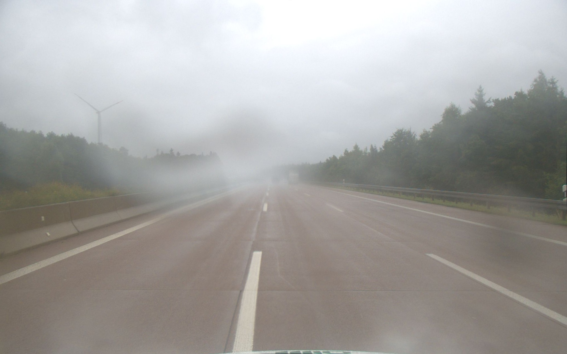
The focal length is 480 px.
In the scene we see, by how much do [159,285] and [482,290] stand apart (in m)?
4.46

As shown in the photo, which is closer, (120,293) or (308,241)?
(120,293)

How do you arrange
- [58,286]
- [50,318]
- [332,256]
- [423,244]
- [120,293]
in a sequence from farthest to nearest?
[423,244], [332,256], [58,286], [120,293], [50,318]

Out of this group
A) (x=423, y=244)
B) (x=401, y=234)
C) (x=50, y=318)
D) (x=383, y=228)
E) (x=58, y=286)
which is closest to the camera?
(x=50, y=318)

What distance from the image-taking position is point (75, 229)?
1187cm

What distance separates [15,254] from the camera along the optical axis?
900 centimetres

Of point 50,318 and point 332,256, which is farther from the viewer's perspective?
point 332,256

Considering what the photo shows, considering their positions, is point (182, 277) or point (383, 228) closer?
point (182, 277)

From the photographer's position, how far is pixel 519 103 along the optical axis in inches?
1997

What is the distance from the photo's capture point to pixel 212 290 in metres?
6.41

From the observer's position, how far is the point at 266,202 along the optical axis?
26.8 meters

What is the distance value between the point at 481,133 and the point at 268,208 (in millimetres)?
44849

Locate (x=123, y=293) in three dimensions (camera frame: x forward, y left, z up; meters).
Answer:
(6.19, 2.14, -1.48)

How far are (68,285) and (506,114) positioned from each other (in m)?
57.8

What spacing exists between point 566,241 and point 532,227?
3145 mm

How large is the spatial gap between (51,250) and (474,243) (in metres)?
9.26

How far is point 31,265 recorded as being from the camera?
808cm

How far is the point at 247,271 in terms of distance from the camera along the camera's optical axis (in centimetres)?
762

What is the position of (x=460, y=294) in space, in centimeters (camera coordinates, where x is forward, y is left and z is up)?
(624, -226, -150)

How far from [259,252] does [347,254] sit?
174cm

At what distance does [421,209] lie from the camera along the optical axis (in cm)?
2298

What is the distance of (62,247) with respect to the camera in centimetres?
1002

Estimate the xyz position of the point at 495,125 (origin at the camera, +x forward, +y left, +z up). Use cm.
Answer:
(5651, -2461, 548)
